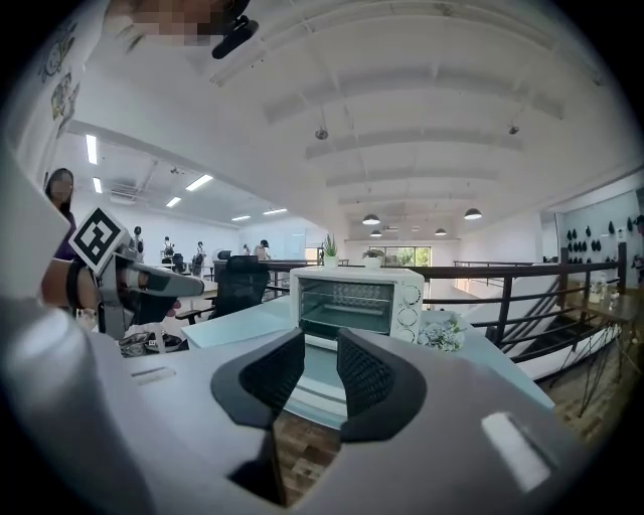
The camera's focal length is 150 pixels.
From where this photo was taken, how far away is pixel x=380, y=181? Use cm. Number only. 405.8
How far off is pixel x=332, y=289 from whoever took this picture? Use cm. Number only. 72.4
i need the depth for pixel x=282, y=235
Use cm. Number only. 579.8
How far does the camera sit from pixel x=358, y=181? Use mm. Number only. 4201
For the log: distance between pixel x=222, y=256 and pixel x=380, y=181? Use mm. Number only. 4447
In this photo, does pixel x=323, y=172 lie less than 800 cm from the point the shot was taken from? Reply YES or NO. YES.
